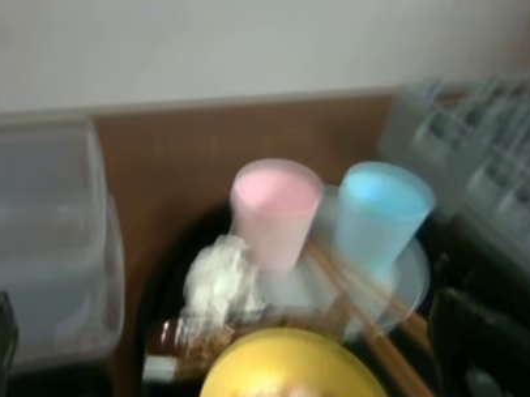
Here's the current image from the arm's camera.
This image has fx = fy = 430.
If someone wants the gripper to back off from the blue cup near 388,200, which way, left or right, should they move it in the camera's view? left
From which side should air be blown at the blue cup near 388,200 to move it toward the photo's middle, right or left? right
